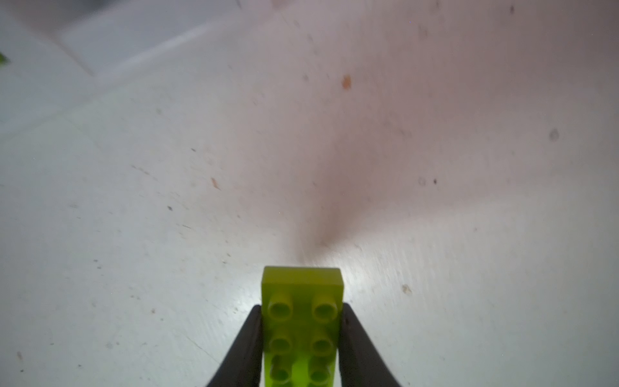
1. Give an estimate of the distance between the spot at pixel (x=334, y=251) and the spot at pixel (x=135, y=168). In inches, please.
6.1
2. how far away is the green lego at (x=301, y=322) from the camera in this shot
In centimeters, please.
8.2
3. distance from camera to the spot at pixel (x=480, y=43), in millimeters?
127
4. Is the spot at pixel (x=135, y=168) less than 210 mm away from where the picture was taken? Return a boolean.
true
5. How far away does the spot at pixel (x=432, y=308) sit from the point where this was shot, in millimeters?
149
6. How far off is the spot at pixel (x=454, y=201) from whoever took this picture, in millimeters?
140
